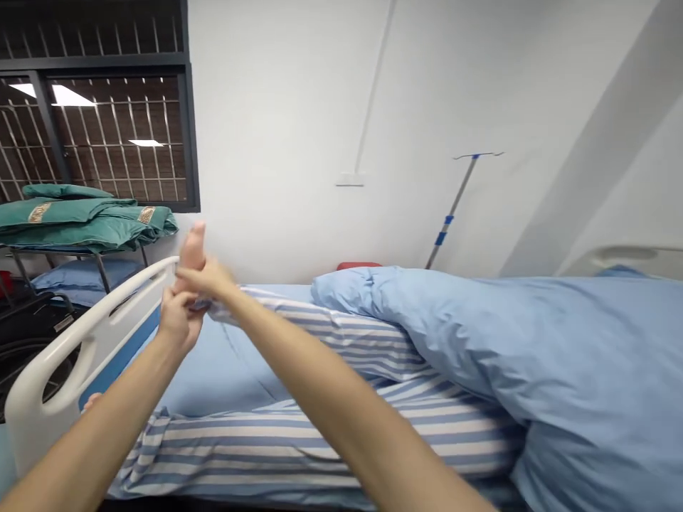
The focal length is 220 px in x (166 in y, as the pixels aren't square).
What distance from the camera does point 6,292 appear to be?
1.348 feet

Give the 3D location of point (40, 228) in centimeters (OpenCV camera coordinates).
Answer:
(-95.9, -12.6, 40.3)

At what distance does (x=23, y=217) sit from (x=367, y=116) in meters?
1.24

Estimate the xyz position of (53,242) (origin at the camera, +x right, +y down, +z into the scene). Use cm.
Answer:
(-93.6, -6.4, 43.2)

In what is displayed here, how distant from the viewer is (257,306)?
1.173 ft

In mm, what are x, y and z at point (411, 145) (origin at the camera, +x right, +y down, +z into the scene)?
(213, -503, 937)

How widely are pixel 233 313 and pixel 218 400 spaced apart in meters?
0.32

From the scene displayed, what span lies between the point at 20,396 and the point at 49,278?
0.84 m

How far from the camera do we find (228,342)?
569 millimetres

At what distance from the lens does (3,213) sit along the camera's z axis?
324 millimetres

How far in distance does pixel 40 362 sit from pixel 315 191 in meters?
1.08

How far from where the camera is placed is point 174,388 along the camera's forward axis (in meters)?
0.40

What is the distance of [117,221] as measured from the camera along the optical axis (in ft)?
1.75

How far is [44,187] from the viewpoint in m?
0.38

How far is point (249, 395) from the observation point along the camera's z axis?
1.564ft

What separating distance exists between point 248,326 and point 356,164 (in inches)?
36.19

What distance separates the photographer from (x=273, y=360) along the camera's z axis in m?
0.26
